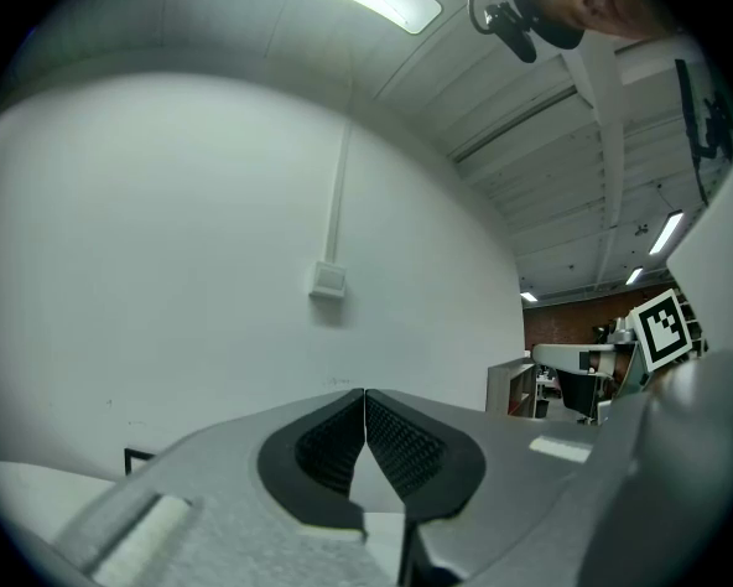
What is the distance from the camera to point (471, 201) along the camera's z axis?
129.4cm

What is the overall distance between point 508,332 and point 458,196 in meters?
1.092

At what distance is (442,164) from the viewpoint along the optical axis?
1.164 metres

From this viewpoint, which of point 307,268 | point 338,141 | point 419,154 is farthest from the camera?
point 419,154

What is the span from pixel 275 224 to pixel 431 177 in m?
0.974

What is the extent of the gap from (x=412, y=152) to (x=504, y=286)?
1.230 metres

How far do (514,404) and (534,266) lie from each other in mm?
3666

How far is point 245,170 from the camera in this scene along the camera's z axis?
17.46 inches

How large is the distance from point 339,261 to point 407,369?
43.2 cm

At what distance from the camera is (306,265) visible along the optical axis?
49.7 cm

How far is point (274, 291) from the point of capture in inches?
17.32

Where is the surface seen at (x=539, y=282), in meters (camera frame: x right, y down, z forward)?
(4.479, -0.309, 3.832)

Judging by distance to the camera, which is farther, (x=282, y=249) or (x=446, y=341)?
(x=446, y=341)

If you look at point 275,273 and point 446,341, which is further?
point 446,341

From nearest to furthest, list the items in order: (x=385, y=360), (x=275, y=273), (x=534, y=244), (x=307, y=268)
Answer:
1. (x=275, y=273)
2. (x=307, y=268)
3. (x=385, y=360)
4. (x=534, y=244)

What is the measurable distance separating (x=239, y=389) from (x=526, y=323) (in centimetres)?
695.6

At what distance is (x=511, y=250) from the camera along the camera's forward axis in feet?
5.714

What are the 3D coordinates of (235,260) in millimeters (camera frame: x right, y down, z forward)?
(-320, -83, 402)

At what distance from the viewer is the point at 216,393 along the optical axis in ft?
1.049

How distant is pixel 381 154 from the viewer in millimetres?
785

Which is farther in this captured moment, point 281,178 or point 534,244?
point 534,244

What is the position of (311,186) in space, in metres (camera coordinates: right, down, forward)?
(-0.178, -0.350, 0.551)

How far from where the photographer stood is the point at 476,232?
1.190 meters
